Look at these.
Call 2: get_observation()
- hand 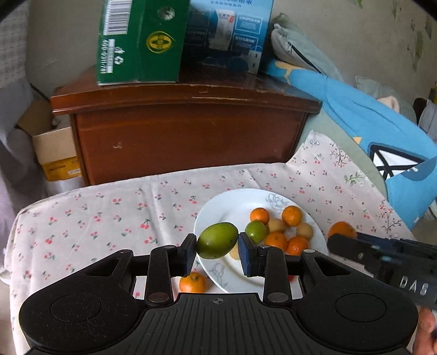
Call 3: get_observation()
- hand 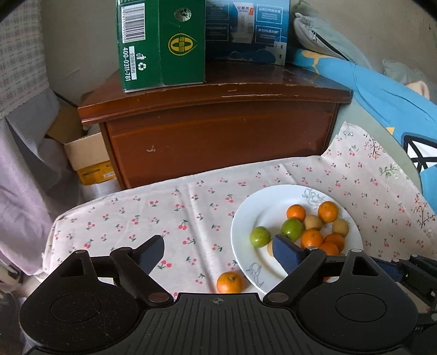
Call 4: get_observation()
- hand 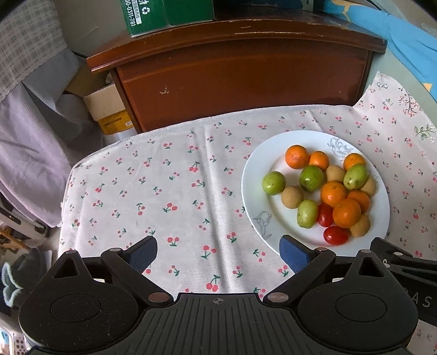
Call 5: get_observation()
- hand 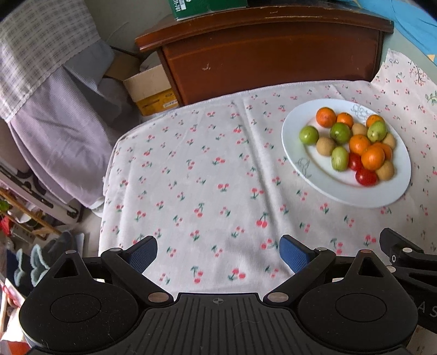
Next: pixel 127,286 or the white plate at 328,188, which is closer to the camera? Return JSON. {"value": "pixel 127,286"}
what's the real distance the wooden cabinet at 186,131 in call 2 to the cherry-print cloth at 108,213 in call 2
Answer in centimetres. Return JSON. {"value_cm": 17.8}
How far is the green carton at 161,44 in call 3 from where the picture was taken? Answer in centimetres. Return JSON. {"value_cm": 19.9}
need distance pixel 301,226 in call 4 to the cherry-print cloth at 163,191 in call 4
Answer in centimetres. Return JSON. {"value_cm": 17.8}
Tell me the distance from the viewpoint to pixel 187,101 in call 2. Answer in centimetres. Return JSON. {"value_cm": 27.1}
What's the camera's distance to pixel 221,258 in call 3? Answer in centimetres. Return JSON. {"value_cm": 25.4}
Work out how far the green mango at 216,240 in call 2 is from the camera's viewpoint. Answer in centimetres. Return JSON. {"value_cm": 14.0}
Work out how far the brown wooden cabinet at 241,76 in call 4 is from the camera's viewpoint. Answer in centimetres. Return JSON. {"value_cm": 27.8}
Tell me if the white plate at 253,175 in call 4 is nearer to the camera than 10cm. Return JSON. {"value": false}
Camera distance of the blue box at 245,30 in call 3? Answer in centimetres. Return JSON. {"value_cm": 39.3}
